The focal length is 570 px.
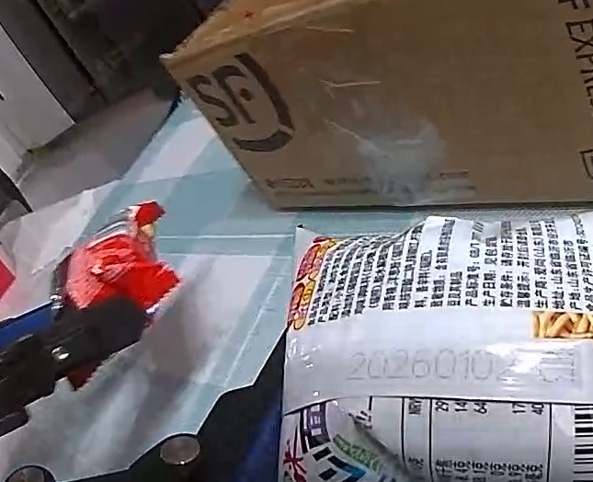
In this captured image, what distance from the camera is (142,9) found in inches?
88.40

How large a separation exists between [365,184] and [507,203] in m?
0.07

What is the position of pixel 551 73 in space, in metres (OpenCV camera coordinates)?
(0.081, -0.055, 0.165)

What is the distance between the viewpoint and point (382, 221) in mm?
277

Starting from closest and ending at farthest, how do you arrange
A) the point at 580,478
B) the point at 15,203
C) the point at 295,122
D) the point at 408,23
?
the point at 580,478
the point at 408,23
the point at 295,122
the point at 15,203

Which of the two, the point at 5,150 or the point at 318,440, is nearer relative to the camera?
the point at 318,440

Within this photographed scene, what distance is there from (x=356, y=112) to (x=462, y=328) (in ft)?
0.52

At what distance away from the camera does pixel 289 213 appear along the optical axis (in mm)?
332

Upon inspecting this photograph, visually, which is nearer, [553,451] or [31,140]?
[553,451]

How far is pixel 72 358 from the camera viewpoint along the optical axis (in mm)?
212

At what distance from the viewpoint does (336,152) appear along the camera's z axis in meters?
0.26

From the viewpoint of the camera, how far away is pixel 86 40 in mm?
2613

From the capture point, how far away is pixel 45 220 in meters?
1.00

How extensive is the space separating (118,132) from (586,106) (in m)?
2.75

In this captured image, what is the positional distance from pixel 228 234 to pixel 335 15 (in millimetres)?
188

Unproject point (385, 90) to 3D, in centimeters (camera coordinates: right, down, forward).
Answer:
(3.3, -5.8, 21.2)

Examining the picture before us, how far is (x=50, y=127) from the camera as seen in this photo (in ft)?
10.98

